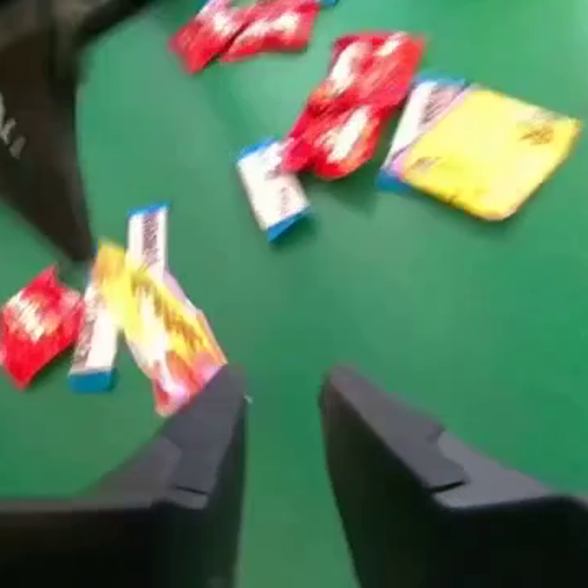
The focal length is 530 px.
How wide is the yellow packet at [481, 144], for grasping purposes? 9.4 cm
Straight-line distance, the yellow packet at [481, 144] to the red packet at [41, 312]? 30.9 cm
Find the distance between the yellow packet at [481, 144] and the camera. 30.9 cm
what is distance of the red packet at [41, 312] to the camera 38.1 cm
